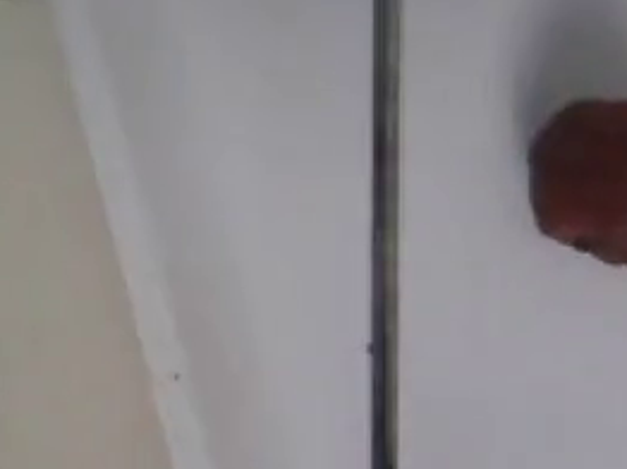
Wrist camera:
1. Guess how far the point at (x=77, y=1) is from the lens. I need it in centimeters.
21.5 cm
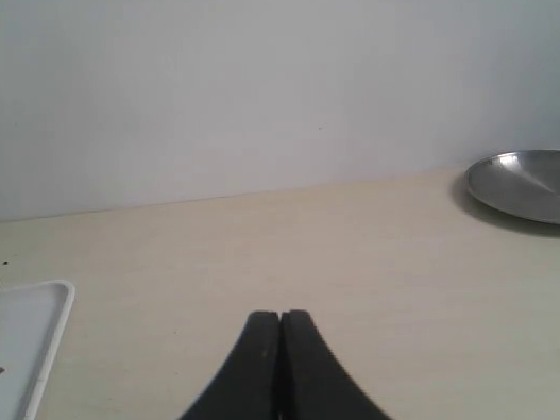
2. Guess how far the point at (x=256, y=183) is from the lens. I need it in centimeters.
66.1 cm
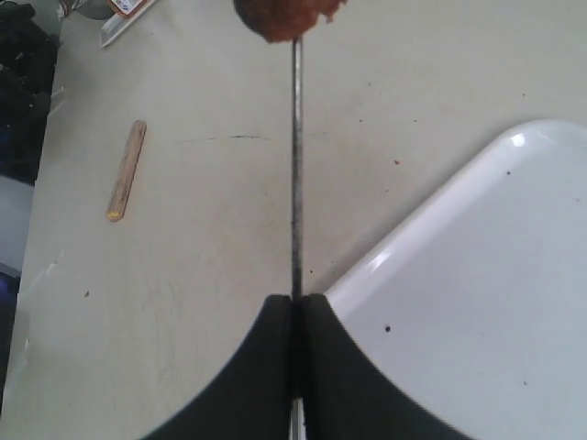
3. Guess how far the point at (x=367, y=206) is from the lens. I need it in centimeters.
31.3 cm
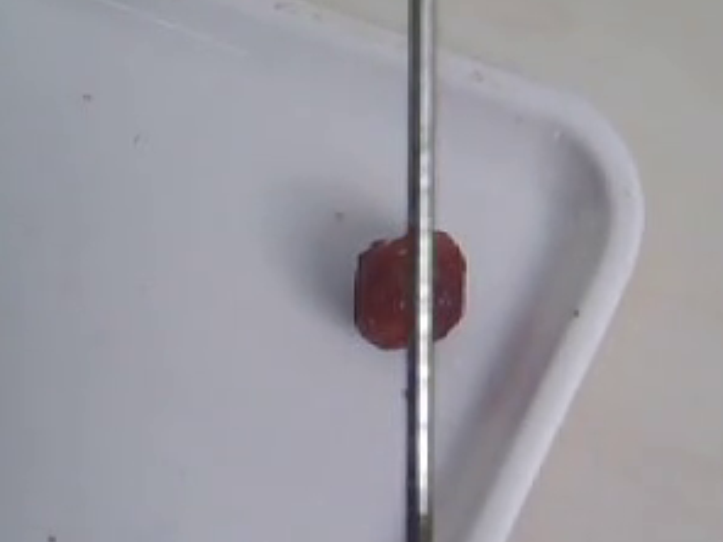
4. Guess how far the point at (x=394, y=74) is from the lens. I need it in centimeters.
25.7 cm
